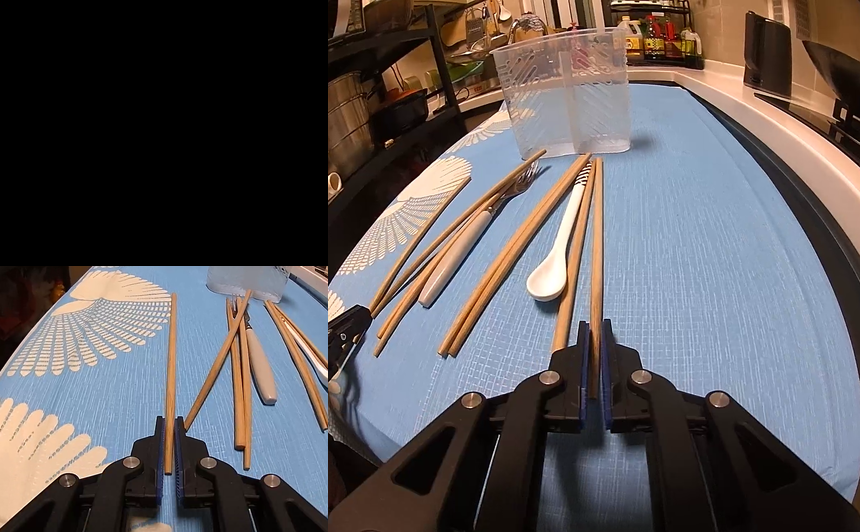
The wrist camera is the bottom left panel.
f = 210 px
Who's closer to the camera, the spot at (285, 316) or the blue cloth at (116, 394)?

blue cloth at (116, 394)

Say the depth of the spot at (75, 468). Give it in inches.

4.2

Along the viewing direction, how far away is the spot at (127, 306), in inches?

9.2

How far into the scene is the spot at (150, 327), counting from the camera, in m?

0.208

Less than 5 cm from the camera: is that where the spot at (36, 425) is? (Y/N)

N

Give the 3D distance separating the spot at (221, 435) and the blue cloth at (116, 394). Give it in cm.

7.9

